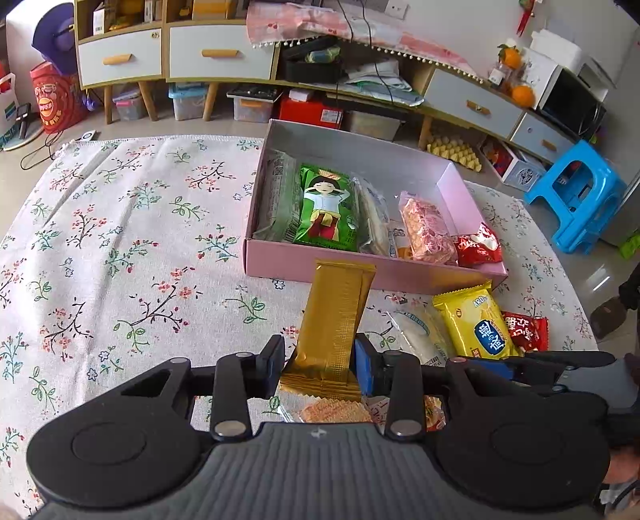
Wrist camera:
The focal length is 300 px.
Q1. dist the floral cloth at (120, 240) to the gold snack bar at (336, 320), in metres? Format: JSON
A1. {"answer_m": 0.219}

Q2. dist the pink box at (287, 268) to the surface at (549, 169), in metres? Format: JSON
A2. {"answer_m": 1.549}

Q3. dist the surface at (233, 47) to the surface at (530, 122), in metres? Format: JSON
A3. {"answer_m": 1.207}

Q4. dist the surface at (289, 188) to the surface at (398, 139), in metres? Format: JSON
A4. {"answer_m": 1.032}

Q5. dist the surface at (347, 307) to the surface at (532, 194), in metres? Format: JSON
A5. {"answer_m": 1.456}

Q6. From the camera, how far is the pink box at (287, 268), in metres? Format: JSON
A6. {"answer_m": 0.232}

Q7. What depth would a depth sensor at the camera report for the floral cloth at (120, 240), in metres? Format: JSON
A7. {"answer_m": 0.232}

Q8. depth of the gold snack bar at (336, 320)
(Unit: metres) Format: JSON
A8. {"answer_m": 0.136}

